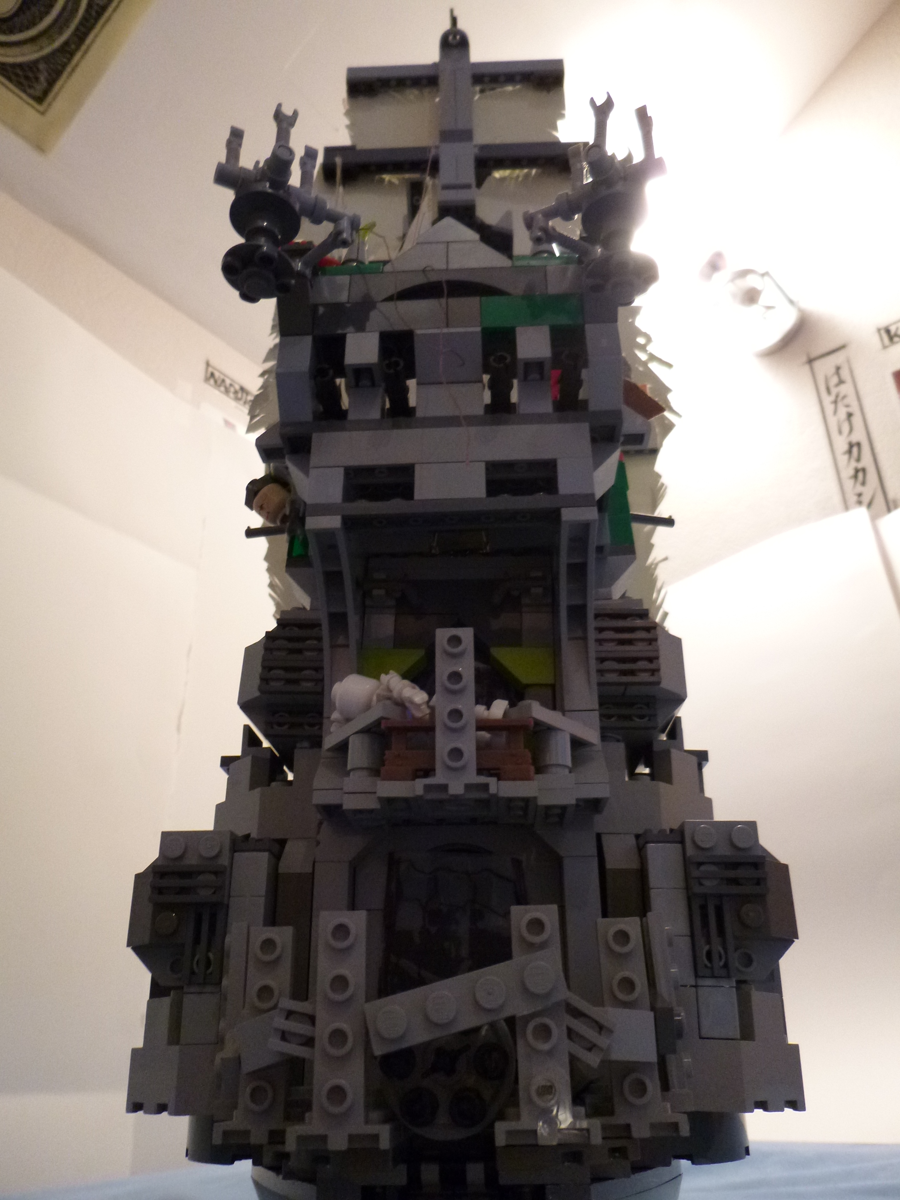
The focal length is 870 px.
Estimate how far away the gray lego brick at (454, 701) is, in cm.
17.8
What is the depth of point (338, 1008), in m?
0.14
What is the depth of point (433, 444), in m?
0.20
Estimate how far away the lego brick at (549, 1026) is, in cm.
14.4
